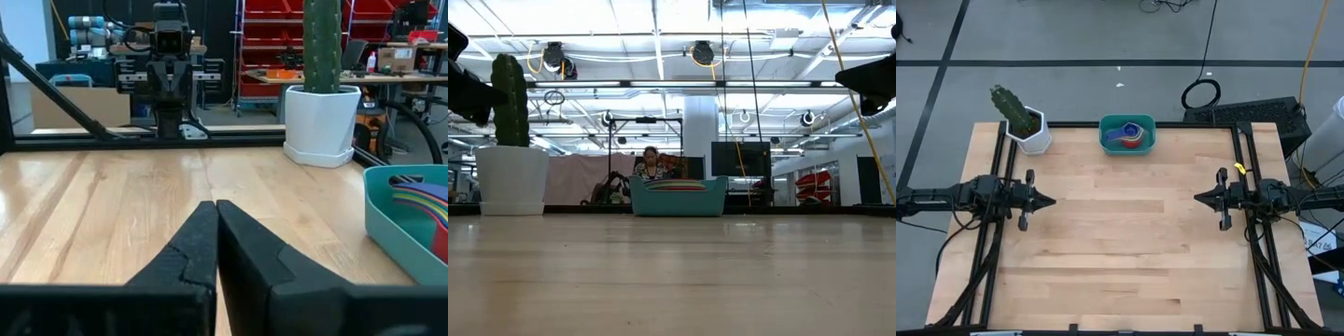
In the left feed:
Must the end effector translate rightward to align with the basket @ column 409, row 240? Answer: yes
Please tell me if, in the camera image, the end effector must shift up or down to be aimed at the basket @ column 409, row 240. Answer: down
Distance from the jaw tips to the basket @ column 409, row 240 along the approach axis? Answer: about 19.6 cm
